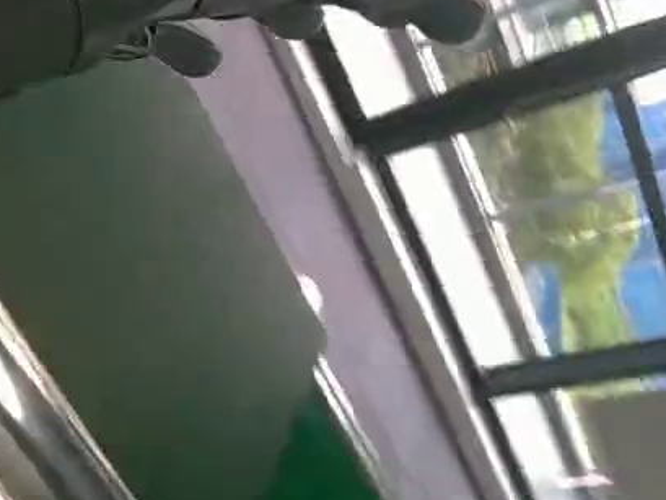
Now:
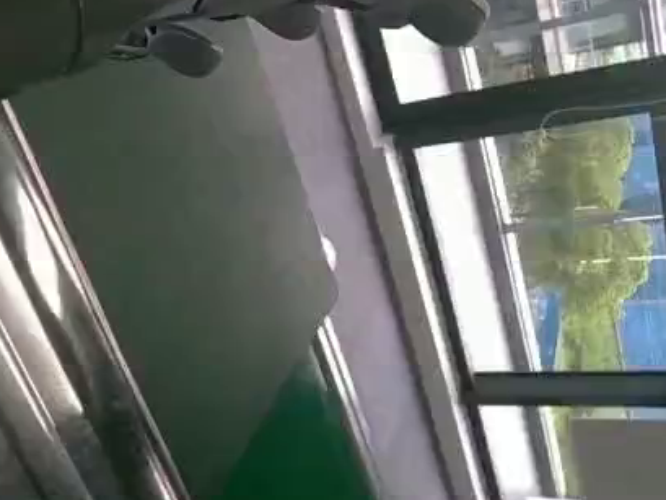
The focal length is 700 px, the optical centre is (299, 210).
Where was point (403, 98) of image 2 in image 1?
[368, 113]
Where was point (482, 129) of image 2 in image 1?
[453, 127]
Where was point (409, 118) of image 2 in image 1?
[378, 128]
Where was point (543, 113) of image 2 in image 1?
[511, 101]
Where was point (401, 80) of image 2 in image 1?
[365, 88]
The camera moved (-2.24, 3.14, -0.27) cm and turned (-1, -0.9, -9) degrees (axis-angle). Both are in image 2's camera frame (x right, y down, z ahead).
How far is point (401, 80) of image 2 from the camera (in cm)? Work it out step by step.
Match in image 1: (365, 88)
Lens distortion: small
With the camera's turn undone = (365, 88) rotated by (1, 0.9, 9) degrees = (396, 88)
Disparity in y = 88 - 80 = 8 px, too small to triangulate
Depth ≈ 247.8 cm
